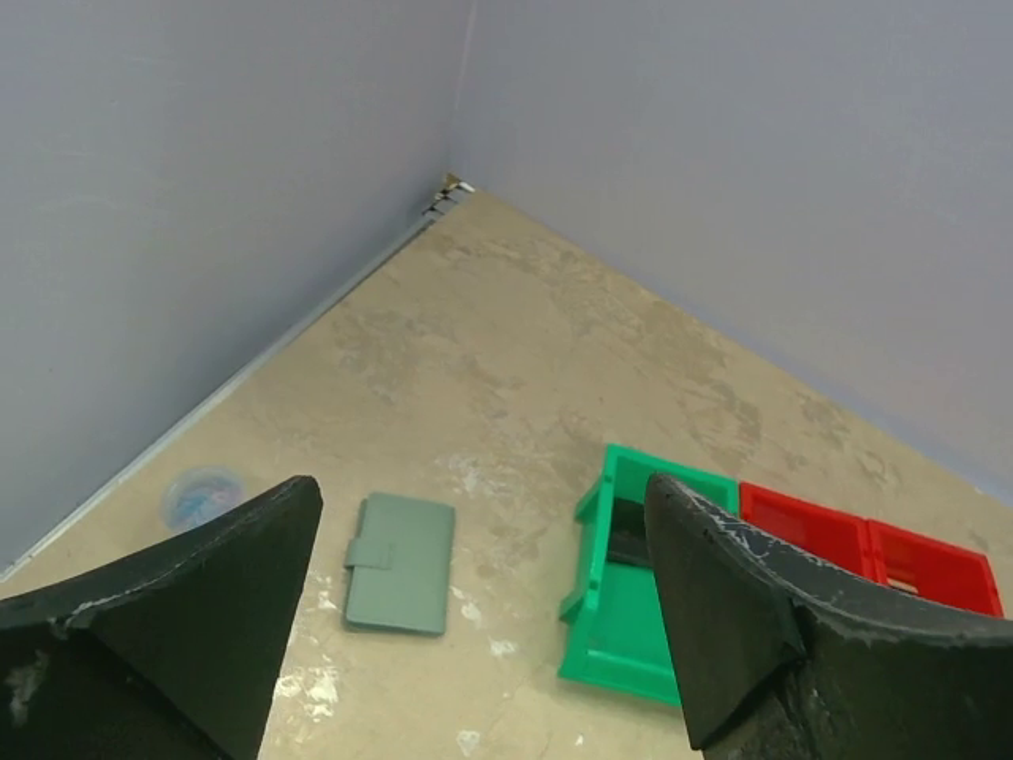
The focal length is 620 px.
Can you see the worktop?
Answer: Yes.
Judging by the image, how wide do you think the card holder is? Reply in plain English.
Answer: The physical width of the card holder comes out to 3.3 inches.
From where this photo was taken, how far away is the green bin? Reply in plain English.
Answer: The distance from the camera to the green bin is 20.1 inches.
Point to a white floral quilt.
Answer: I'd need a view that shows the white floral quilt, and this one doesn't.
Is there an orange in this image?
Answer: No.
